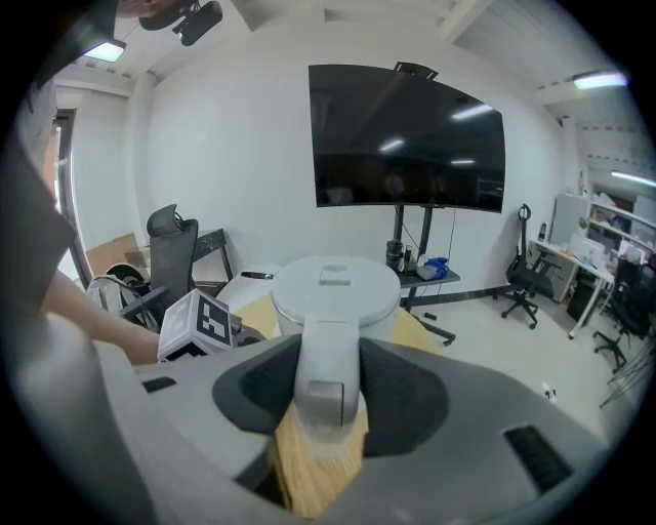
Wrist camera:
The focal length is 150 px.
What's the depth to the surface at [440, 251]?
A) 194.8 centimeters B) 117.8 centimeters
B)
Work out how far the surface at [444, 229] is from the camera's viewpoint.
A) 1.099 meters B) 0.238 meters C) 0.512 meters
A)
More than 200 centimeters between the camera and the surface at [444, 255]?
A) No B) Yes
A)
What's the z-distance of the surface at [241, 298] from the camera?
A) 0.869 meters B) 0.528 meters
A)
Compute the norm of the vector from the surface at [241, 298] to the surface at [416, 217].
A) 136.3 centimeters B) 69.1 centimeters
A)
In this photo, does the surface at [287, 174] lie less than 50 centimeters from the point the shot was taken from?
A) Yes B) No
B)
